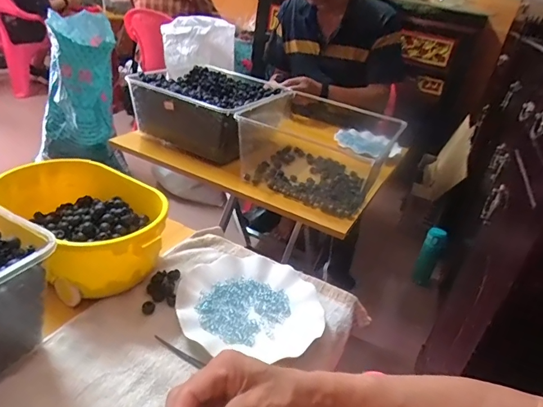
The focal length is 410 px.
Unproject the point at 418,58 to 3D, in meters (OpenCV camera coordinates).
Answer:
(0.640, -0.629, 1.762)

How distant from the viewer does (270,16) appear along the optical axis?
1.816 metres

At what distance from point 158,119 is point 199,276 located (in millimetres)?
542

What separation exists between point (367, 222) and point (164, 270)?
1395 mm

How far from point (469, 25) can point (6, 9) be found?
7.854ft

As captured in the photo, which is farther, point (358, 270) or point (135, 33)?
point (135, 33)

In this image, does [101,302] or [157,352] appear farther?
[101,302]

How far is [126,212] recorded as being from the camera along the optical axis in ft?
1.830

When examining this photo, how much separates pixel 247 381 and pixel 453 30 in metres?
1.793

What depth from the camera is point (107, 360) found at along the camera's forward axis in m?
0.443

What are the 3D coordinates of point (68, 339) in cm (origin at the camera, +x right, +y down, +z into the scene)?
(-23.0, 15.5, 46.1)

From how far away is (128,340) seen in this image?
0.471 metres

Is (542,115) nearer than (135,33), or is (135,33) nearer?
(542,115)

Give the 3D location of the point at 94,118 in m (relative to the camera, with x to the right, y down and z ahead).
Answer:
(-0.676, -0.324, 1.555)

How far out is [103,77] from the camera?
1580 mm

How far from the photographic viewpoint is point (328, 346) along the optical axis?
0.525 meters

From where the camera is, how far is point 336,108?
1.225 meters

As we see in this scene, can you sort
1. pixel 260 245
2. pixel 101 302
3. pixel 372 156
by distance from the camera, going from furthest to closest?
pixel 260 245
pixel 372 156
pixel 101 302

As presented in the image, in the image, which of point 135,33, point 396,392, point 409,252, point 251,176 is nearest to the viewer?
point 396,392

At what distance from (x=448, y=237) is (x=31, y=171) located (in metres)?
1.283

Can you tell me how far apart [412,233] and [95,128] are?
1.367 metres

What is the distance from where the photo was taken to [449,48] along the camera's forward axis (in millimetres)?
1725

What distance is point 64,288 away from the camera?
1.619 ft
